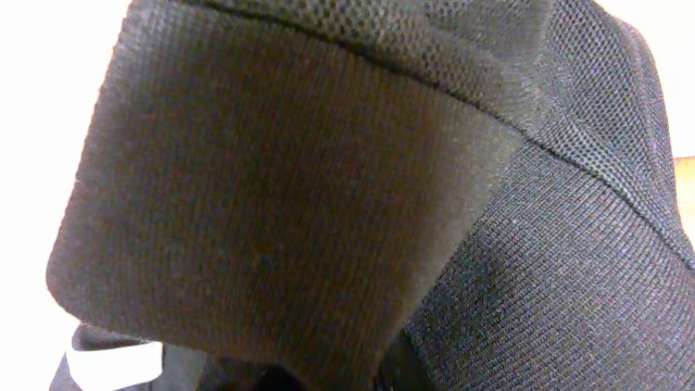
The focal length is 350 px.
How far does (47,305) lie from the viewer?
0.199 m

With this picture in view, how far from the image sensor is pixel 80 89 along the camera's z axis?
0.213m

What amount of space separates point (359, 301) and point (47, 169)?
232 mm

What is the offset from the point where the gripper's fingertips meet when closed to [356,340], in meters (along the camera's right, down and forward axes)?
(0.002, -0.011, -0.038)

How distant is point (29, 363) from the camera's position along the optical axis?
194mm

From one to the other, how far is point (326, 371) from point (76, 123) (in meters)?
0.233

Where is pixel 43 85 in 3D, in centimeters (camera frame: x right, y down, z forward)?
(-17.8, -6.4, 20.7)

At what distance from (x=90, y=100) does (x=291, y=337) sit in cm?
23.0

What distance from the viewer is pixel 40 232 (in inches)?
7.90

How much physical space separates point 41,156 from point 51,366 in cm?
12.0

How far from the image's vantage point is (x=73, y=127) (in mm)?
210

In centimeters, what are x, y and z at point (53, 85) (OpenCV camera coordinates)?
(-17.4, -6.5, 20.9)

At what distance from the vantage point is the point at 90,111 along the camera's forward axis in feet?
0.701

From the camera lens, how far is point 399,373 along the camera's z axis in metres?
0.058

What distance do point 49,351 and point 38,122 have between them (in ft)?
0.433

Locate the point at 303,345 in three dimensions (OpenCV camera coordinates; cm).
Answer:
(-0.7, 2.4, 5.6)

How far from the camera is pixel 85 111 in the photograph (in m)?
0.213

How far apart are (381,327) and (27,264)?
9.18 inches

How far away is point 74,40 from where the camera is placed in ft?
0.701
